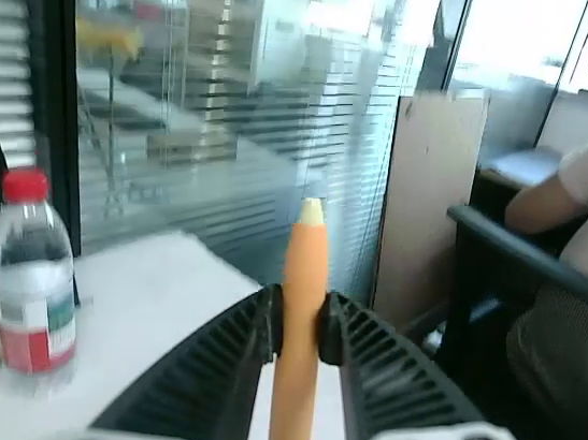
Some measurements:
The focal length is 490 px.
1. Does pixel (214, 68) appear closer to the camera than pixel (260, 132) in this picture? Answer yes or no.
yes
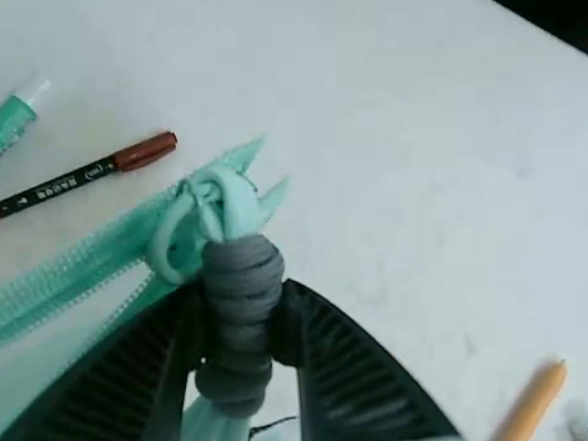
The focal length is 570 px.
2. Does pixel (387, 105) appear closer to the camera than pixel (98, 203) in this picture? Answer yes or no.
no
